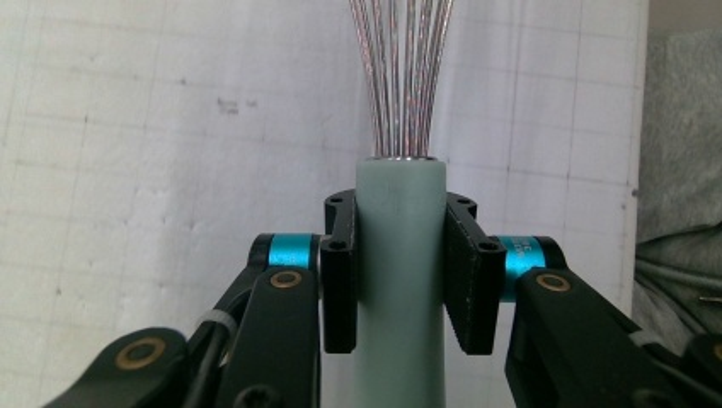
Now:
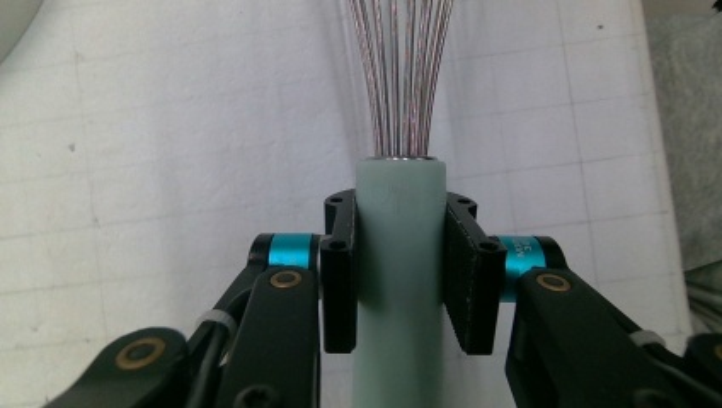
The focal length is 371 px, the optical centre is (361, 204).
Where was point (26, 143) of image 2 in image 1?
out of view
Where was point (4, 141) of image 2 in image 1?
out of view
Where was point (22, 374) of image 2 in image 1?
[76, 94]
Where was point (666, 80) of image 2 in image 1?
[659, 62]
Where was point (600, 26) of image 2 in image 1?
out of view
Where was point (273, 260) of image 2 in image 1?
on the gripper
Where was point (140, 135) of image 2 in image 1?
out of view
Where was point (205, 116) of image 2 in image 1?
out of view
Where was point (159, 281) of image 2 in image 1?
[214, 45]
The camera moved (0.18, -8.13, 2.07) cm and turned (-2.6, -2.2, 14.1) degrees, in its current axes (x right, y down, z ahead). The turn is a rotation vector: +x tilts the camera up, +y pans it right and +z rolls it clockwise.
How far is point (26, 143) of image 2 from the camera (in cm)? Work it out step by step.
Match in image 1: out of view, so can't triangulate
Depth ≈ 12.9 cm
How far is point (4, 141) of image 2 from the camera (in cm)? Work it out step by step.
Match in image 1: out of view, so can't triangulate
Depth ≈ 13.0 cm
